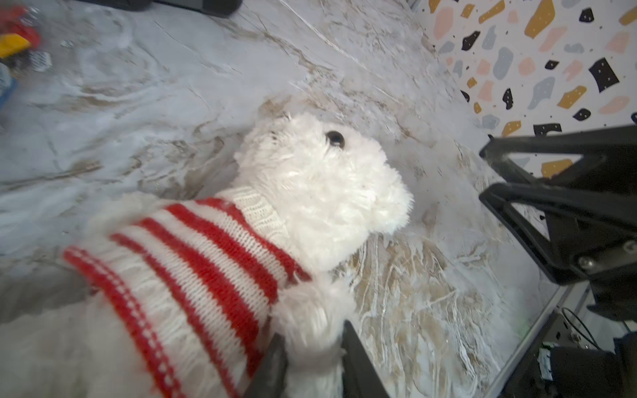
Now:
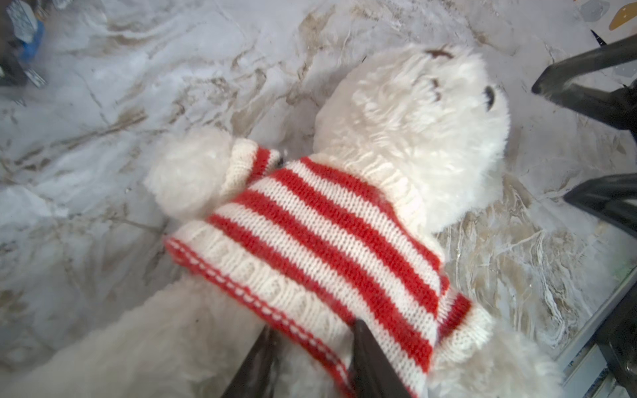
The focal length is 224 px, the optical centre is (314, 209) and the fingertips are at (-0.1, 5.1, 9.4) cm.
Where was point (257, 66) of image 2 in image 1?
[217, 135]
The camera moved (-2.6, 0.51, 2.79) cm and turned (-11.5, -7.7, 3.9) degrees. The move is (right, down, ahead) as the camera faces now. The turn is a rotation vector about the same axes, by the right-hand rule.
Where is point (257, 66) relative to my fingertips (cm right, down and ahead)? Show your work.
Same point in image 1: (217, 135)
Lens distortion: small, but non-square pixels can throw off triangulation
Depth ≈ 19.7 cm
Right of the camera ≈ -5.0 cm
Down from the camera ≈ -11.7 cm
Offset = (right, down, depth) - fingertips = (-5.0, -11.7, 19.7) - (-0.1, 5.1, 9.4) = (-4.9, -16.8, 10.3) cm
Between the fingers? no
